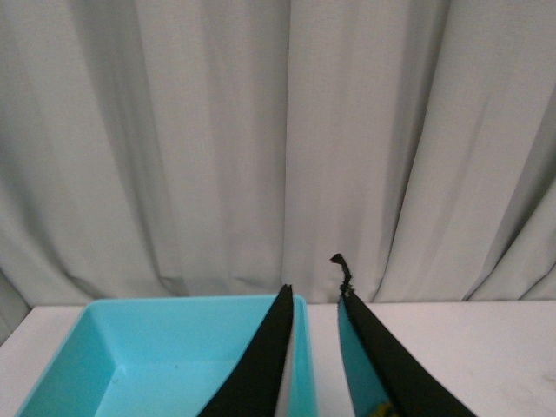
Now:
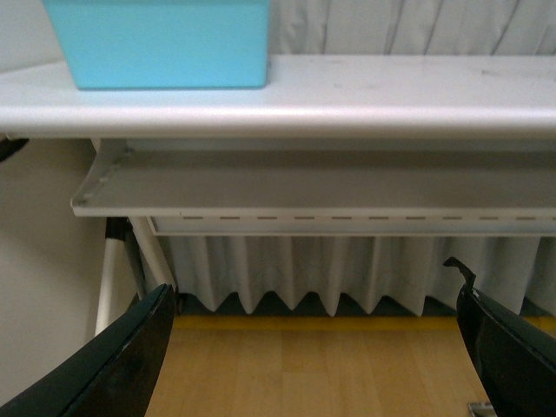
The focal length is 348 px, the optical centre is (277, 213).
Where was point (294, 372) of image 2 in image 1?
out of view
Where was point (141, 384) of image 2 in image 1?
on the gripper
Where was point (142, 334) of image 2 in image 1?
on the gripper
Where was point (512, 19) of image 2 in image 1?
out of view
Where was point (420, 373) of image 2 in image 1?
out of view
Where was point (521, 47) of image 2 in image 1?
out of view
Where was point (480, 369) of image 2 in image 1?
on the gripper
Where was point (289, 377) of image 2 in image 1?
out of view
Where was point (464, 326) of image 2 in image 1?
on the gripper
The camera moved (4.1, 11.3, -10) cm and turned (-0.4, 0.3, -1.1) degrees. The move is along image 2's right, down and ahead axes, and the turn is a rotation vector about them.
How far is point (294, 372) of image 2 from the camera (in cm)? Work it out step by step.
In image 1: out of view, so can't triangulate
Estimated depth ≈ 82.0 cm
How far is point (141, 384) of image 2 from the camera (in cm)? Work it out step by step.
In image 1: it moves with the camera, so can't triangulate
Estimated depth ≈ 8.0 cm
